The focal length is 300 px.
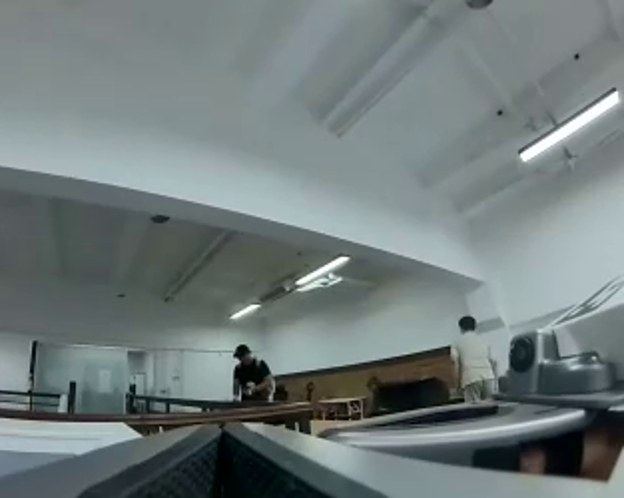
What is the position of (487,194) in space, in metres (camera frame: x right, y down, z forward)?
(2.462, -0.765, 4.213)

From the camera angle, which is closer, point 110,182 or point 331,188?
point 110,182

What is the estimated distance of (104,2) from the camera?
1.590 metres

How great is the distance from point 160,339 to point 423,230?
511.0cm

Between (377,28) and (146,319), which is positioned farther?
(146,319)

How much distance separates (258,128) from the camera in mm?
2311

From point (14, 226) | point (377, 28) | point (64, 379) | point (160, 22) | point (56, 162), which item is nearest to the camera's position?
point (56, 162)

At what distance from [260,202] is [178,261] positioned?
11.337 feet

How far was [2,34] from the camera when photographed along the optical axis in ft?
3.873

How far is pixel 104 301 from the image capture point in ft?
16.167

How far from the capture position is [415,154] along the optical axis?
12.078 feet

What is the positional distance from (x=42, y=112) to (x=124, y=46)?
39.85 inches

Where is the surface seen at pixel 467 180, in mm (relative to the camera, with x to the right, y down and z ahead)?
(2143, -932, 4164)

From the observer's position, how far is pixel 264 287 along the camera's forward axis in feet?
19.894

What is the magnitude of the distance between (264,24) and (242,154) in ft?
3.795

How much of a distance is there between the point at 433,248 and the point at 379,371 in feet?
8.855

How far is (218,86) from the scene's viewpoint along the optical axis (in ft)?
7.391

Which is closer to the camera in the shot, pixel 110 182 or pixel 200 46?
pixel 110 182

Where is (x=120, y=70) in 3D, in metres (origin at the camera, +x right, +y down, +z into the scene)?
(-1.268, -1.341, 1.700)

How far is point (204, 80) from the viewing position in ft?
7.163

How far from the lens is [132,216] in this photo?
3479mm

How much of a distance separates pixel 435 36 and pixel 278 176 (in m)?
1.713

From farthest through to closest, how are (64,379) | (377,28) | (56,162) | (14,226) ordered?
(64,379), (14,226), (377,28), (56,162)
